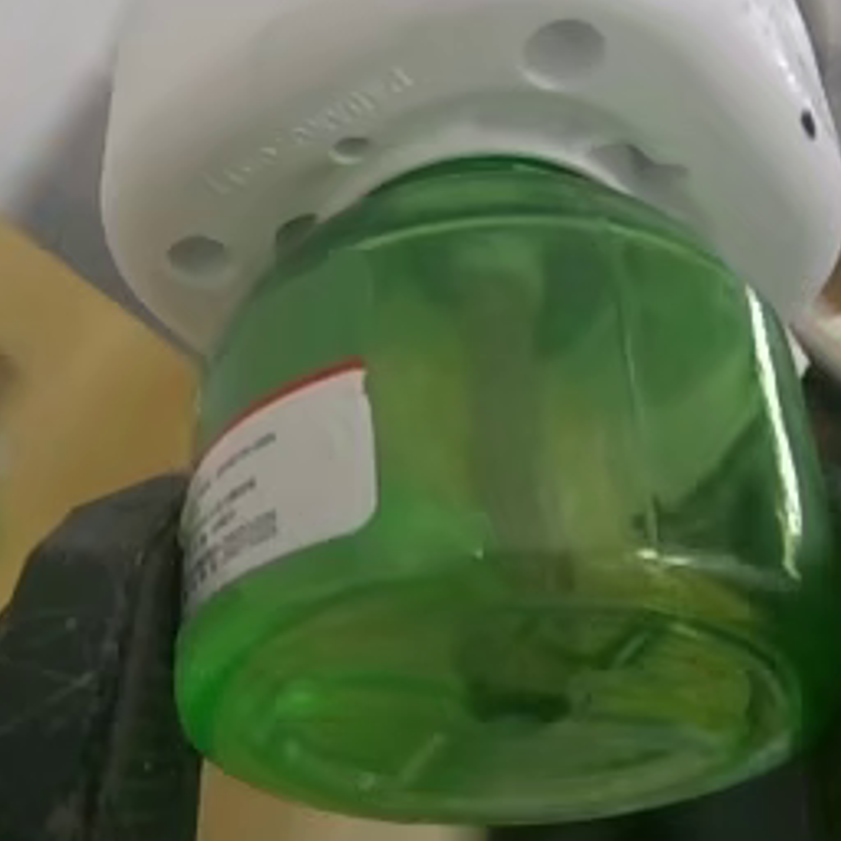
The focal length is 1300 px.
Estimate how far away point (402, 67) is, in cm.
8.6
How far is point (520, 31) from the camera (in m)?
0.084
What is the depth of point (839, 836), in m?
0.077
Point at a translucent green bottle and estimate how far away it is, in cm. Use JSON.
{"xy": [507, 553], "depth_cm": 6.7}
